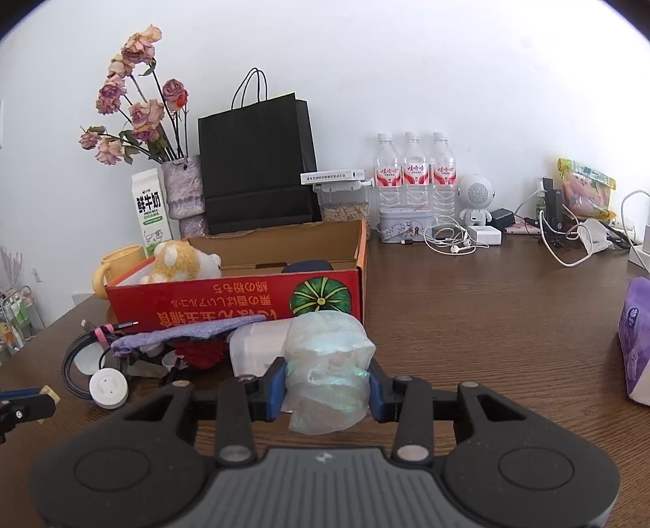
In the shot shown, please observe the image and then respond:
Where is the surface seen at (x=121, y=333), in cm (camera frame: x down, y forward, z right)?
(4.7, 29.8, -24.3)

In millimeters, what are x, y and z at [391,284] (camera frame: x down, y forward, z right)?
(-11, 405, 90)

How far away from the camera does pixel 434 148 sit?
593 mm

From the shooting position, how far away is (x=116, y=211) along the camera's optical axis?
83.6cm

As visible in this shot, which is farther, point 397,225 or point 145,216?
point 145,216

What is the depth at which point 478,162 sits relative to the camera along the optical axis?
0.60 meters

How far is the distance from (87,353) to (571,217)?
3.101 feet

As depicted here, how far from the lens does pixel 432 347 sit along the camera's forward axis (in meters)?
0.27

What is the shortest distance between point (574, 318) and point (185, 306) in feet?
1.48

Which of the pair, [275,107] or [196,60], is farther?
[196,60]

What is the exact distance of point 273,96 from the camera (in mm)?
622

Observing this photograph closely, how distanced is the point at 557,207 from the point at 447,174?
0.961ft

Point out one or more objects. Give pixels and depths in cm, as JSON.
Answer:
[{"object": "bag", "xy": [327, 366], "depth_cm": 12.0}]

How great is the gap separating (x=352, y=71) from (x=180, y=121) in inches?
18.60

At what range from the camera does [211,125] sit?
1.904 feet

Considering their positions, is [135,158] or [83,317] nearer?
[83,317]

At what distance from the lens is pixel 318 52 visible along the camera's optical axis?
21.86 inches

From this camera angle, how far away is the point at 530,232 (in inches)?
22.63
